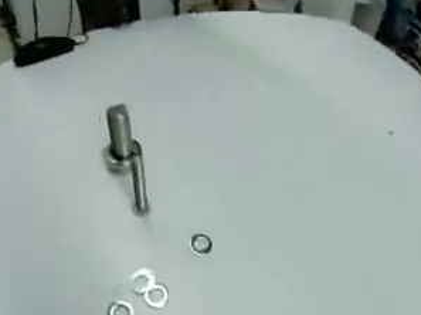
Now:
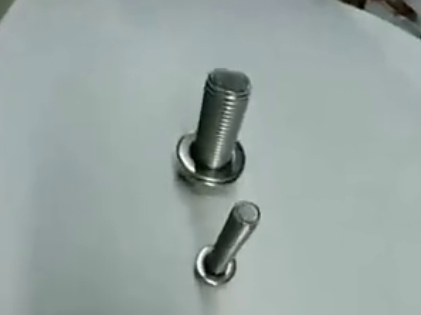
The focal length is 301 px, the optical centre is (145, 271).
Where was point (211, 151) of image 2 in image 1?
[121, 148]
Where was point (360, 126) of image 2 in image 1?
[216, 101]
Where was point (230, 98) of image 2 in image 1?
[120, 118]
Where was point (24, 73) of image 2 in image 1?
out of view
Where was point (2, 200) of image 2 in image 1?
[10, 218]
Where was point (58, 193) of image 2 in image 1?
[44, 202]
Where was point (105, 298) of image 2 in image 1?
[90, 242]
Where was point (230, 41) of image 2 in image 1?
[115, 82]
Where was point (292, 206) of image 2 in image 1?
[178, 163]
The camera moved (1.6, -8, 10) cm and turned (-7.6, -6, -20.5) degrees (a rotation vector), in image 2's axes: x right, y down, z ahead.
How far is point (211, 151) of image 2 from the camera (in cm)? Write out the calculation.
Match in image 1: (121, 148)
Lens distortion: too large to triangulate
Depth ≈ 13.5 cm
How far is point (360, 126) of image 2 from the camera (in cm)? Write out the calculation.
Match in image 1: (216, 101)
Lens distortion: too large to triangulate
Depth ≈ 17.9 cm
